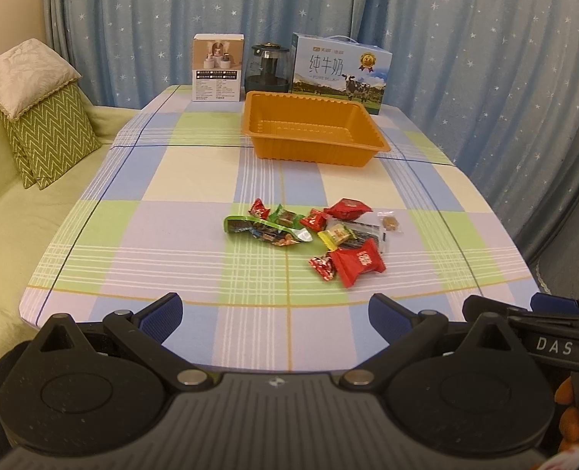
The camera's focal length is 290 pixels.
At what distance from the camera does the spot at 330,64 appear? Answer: The distance between the camera and the spot at 330,64 comes out to 675 millimetres.
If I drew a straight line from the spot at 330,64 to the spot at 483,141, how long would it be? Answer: The spot at 330,64 and the spot at 483,141 sit about 781 millimetres from each other.
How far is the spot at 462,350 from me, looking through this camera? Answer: From the viewpoint of this photo, the spot at 462,350 is 66 millimetres away.
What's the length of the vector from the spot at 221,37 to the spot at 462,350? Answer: Between the spot at 221,37 and the spot at 462,350, the distance is 806 millimetres.
